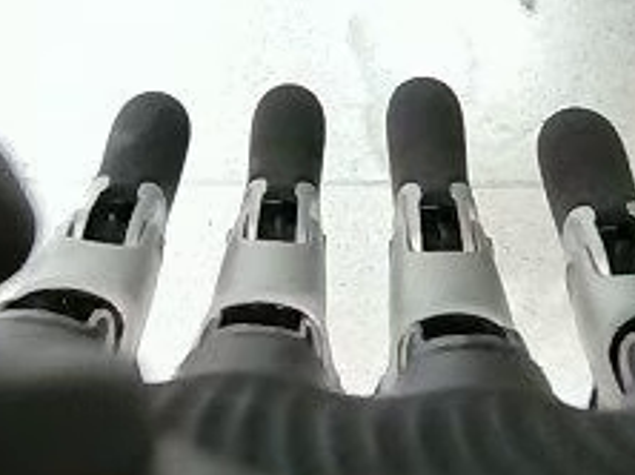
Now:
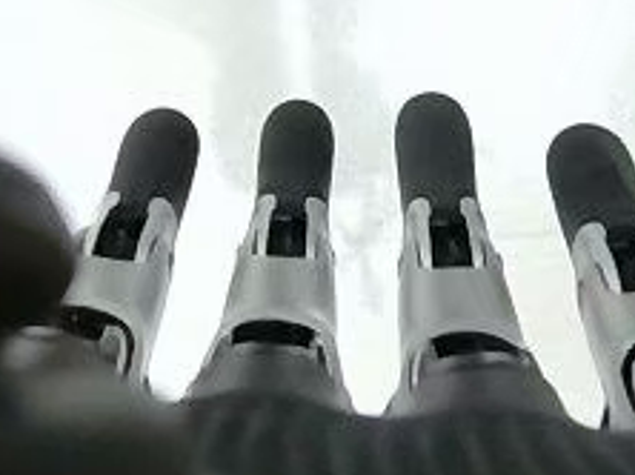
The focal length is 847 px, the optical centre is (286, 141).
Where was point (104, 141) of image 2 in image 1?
out of view
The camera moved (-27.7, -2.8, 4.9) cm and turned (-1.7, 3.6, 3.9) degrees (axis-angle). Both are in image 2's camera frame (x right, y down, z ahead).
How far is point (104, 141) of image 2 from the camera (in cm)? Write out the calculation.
In image 1: out of view, so can't triangulate
Depth ≈ 57.4 cm
